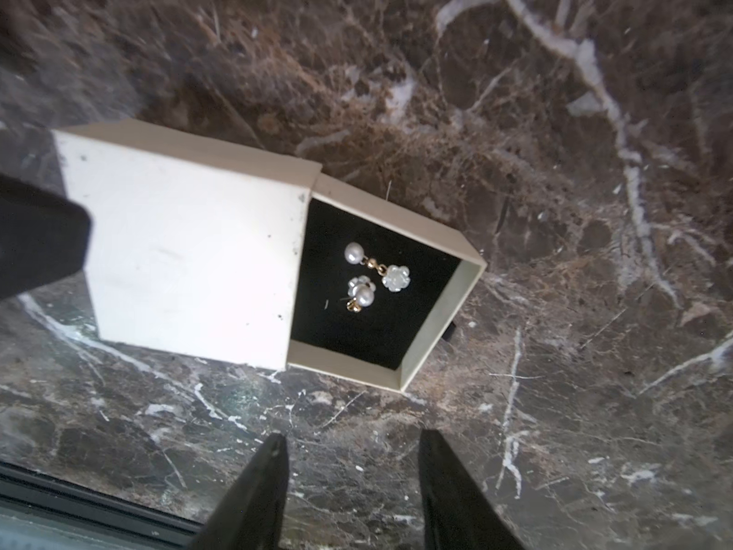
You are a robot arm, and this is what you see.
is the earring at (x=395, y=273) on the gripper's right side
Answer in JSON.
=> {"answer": true}
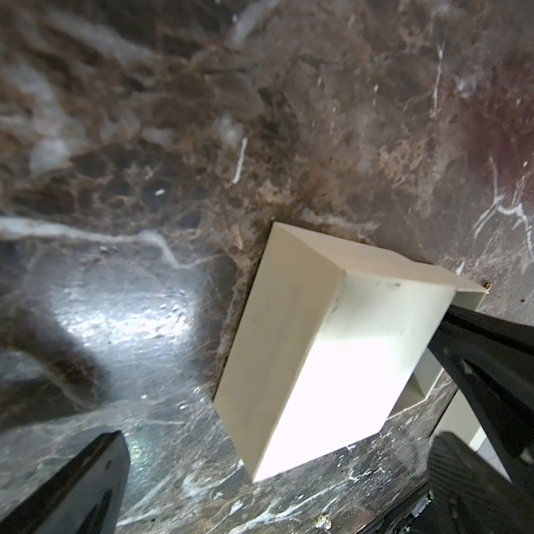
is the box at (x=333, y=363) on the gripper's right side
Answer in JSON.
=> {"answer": true}
